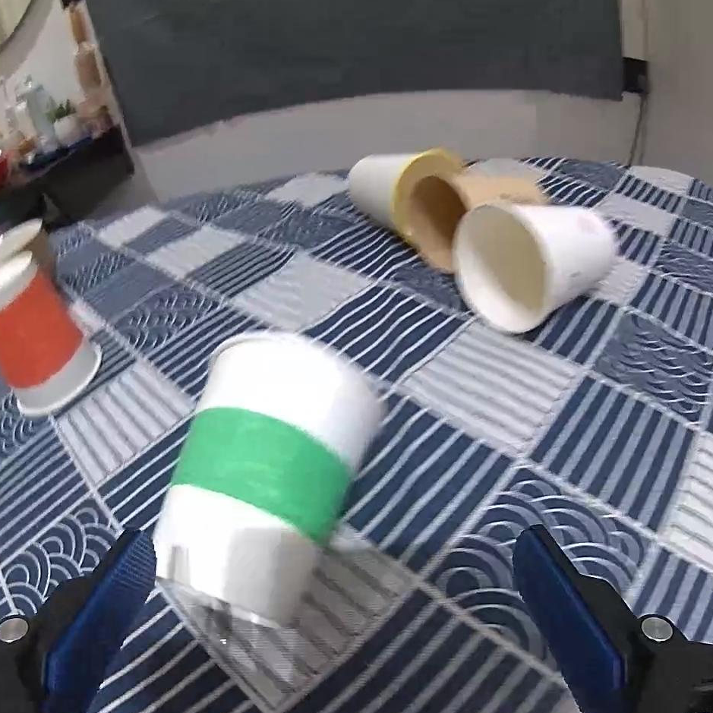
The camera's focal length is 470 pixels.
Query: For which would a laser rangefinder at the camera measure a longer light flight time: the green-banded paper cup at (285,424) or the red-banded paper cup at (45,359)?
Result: the red-banded paper cup
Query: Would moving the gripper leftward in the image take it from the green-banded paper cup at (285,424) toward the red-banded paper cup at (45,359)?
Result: yes
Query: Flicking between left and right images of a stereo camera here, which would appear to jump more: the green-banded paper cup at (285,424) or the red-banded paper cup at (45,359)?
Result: the green-banded paper cup
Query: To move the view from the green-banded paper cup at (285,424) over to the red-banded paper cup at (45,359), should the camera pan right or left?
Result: left
